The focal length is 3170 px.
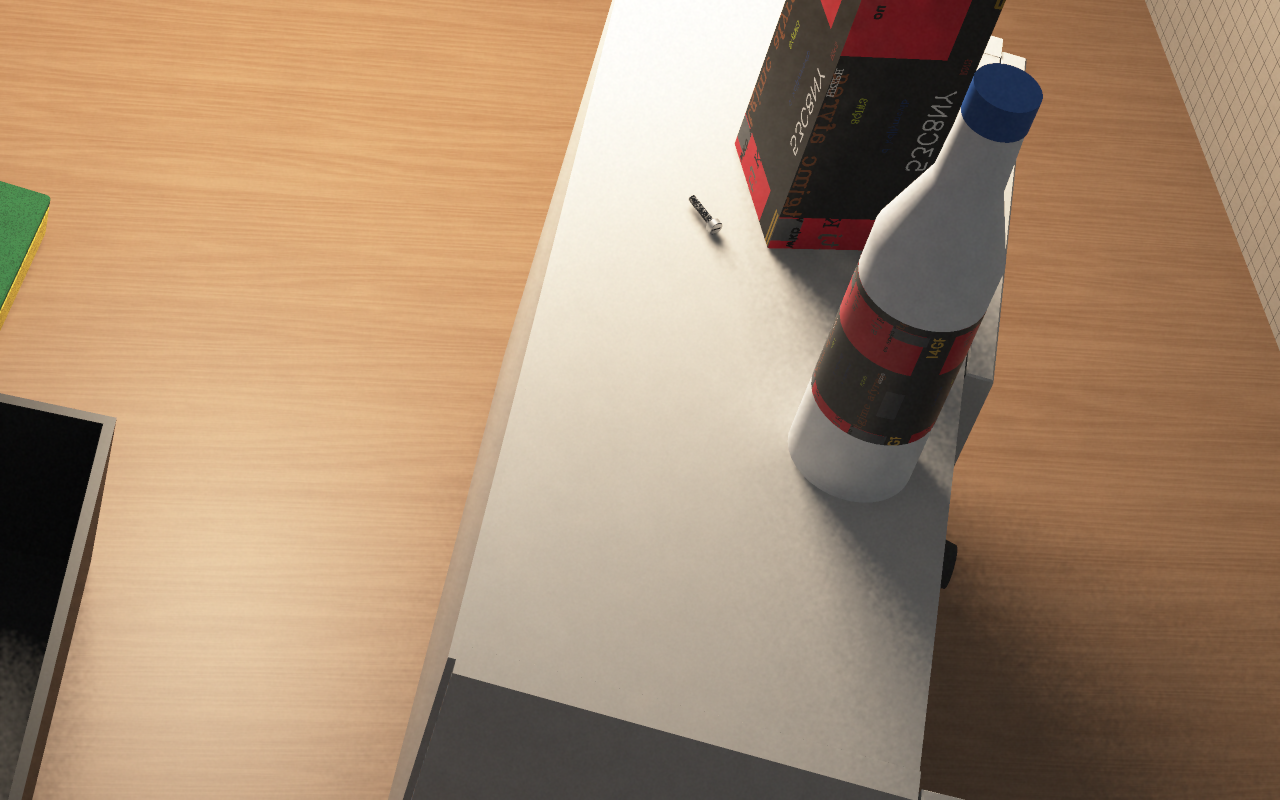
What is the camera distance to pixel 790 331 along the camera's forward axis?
1.52 m

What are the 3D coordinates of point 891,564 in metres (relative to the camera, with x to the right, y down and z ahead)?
(0.113, 0.074, 1.431)

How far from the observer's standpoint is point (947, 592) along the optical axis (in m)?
1.88

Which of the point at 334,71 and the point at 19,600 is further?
the point at 334,71

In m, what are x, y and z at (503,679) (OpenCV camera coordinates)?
(-0.057, 0.117, 1.333)

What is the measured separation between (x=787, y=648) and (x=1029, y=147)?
867 millimetres

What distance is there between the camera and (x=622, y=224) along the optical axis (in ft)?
5.05

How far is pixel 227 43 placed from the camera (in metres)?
2.05

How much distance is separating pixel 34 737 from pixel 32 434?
210 mm

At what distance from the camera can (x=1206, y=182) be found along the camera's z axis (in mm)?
2197

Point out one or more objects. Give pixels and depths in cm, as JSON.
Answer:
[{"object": "bottle", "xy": [915, 302], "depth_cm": 136.0}]

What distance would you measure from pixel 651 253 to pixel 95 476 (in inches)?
12.61

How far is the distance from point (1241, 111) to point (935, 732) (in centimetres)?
58.1

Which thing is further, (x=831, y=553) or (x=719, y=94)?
(x=719, y=94)

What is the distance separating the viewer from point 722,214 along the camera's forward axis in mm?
1562

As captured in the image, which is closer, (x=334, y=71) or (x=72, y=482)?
(x=72, y=482)

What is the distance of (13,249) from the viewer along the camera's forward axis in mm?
1843

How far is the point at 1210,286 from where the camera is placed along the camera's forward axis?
2124 millimetres
